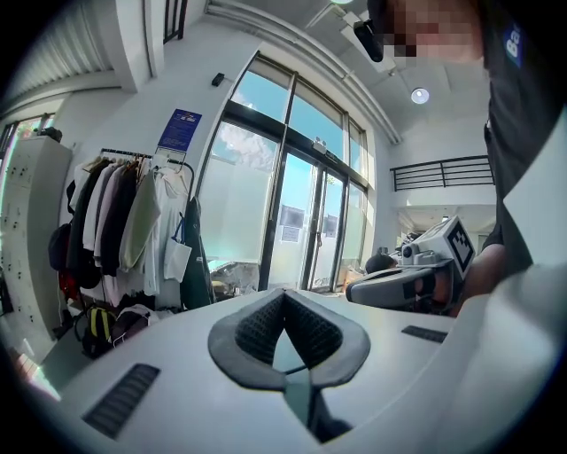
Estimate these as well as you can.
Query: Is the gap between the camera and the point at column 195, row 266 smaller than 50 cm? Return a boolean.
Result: false
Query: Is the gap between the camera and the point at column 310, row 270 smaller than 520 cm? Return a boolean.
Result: true
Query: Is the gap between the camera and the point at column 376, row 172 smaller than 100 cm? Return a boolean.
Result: false
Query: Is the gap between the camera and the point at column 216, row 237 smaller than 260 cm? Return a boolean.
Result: true
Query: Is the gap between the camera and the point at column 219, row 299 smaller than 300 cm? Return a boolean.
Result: true
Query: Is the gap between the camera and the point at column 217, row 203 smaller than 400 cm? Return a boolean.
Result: true
